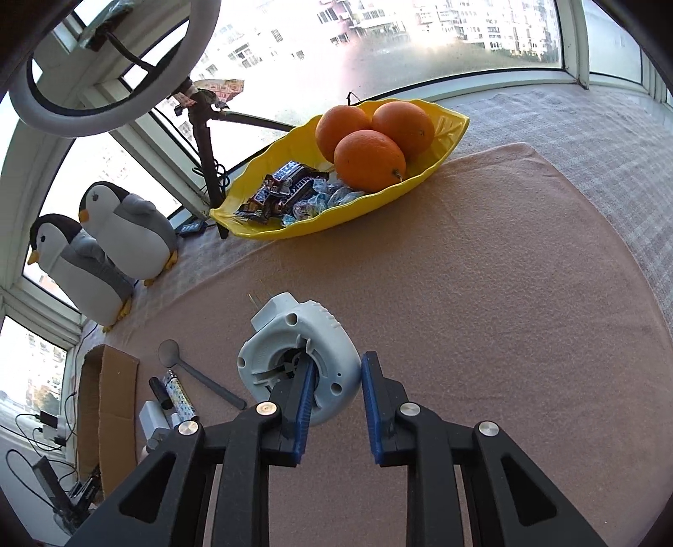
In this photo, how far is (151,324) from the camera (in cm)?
33.0

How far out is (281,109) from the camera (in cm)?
33.4

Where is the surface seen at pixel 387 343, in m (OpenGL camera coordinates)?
(0.037, -0.038, -0.189)

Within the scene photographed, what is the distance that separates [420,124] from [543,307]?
0.209 m

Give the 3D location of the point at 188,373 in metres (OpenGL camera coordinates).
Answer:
(-0.173, -0.094, -0.254)

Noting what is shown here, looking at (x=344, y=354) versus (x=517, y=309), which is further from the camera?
(x=517, y=309)

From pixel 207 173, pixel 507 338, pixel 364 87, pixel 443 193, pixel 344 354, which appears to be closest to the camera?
pixel 344 354

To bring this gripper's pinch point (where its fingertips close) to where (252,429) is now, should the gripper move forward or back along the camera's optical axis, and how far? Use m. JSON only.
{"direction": "back", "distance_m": 0.062}

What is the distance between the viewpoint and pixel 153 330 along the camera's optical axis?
0.321 meters

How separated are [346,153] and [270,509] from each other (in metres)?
0.327

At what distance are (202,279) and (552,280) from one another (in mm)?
397

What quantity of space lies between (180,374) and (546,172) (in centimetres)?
48.1

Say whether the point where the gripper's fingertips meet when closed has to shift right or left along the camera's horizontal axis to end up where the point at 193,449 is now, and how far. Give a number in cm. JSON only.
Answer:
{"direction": "left", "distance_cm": 4.3}

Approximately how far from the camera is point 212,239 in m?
0.358

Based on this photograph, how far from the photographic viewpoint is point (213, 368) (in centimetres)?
24.2

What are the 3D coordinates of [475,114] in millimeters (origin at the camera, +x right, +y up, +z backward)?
(206, 266, -280)

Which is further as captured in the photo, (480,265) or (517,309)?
(480,265)

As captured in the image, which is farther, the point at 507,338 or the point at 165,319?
the point at 165,319

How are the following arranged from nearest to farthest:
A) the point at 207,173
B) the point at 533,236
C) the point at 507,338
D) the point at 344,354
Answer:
the point at 344,354 < the point at 507,338 < the point at 533,236 < the point at 207,173

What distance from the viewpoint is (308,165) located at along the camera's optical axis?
1.075ft

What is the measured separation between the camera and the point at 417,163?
0.247m

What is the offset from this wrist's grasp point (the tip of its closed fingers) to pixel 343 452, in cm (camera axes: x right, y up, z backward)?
(0.2, -8.0, -3.3)

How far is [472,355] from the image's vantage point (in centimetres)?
16.0

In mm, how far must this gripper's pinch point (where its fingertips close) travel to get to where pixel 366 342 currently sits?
70

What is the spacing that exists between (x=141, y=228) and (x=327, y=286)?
0.330 metres

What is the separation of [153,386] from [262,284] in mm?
200

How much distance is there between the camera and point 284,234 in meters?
0.224
